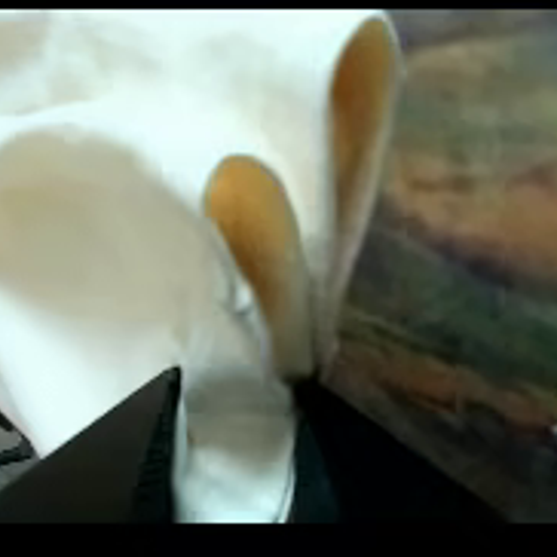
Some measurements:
Pixel 460,228 has a depth from the camera of 15.0 cm.
Measured from the camera, pixel 540,71 is 12.8 cm away.
Going straight from pixel 460,228 to pixel 414,188 covers 1.3 cm.
The camera sees pixel 442,145 at a depth of 14.6 cm.
Between pixel 87,457 and pixel 414,188, the more distant from the lens is pixel 414,188.
